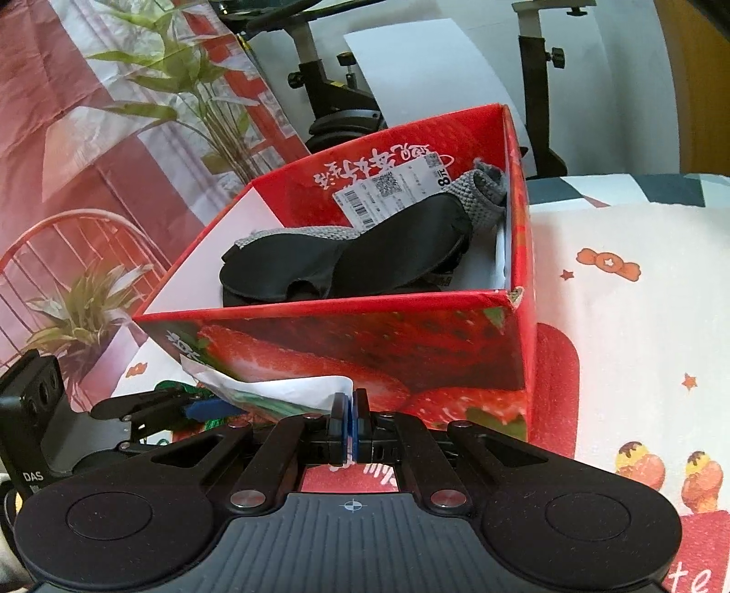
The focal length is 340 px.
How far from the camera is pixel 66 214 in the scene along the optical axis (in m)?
0.410

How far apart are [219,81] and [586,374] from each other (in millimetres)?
879

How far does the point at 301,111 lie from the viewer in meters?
0.892

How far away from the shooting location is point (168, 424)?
23.8 cm

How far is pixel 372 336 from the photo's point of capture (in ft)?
0.465

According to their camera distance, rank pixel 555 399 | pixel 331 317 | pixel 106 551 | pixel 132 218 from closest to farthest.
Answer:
pixel 106 551 < pixel 331 317 < pixel 555 399 < pixel 132 218

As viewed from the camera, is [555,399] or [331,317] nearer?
[331,317]

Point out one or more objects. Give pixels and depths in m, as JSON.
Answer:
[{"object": "black eye mask", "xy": [351, 260], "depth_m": 0.251}, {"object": "white price tag", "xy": [393, 192], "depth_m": 0.332}, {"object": "grey strap", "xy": [484, 201], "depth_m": 0.205}, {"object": "red strawberry-print box", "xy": [365, 338], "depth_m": 0.145}, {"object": "white patterned cloth", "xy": [639, 319], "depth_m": 0.182}]

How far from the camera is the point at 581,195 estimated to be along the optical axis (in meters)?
0.304

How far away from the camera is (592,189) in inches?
11.86

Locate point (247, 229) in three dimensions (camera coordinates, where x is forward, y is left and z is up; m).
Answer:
(0.385, 0.121, 0.107)

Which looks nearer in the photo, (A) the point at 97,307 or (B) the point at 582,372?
(B) the point at 582,372

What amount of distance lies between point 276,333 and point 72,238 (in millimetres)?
523

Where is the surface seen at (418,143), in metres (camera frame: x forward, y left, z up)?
(0.282, -0.065, 0.163)

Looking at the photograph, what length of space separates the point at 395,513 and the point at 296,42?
103.5 cm

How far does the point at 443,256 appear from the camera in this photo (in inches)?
8.03

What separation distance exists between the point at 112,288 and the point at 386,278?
52.8 centimetres

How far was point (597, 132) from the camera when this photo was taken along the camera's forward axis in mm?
760
